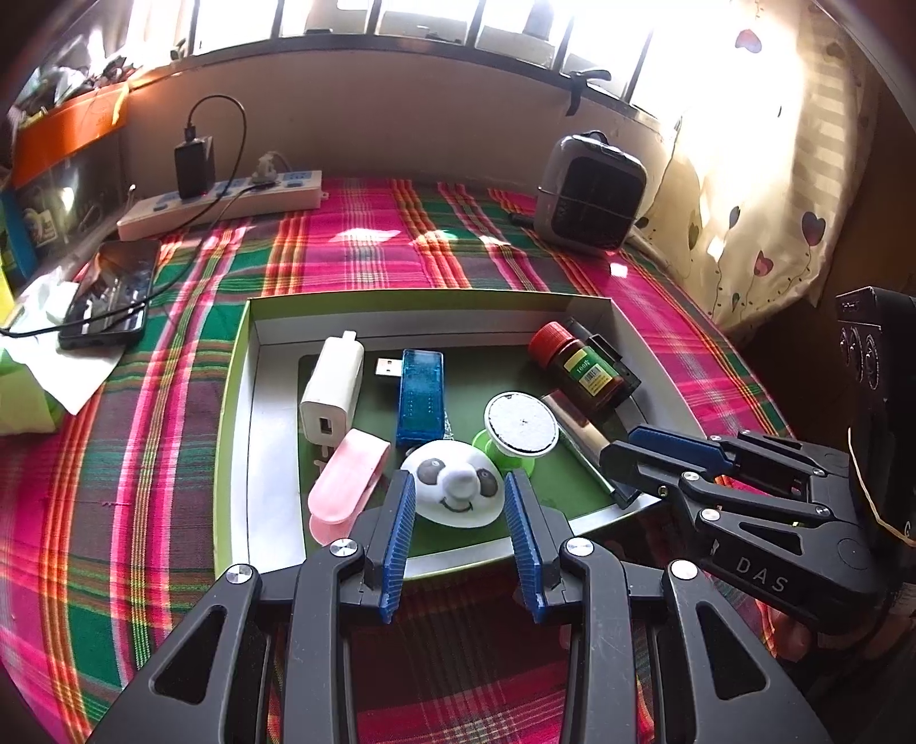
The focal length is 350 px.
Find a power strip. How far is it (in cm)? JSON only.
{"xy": [303, 197], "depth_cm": 30.8}
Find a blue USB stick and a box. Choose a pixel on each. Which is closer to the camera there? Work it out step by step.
Blue USB stick: at (421, 406), depth ~ 16.5 cm
Box: at (481, 329), depth ~ 22.5 cm
Compare the depths: 16.5 < 22.5
Closer to the camera: blue USB stick
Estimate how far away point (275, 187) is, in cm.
29.8
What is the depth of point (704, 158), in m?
0.405
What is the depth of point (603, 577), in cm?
6.5
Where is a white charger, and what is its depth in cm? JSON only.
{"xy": [332, 391], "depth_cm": 13.9}
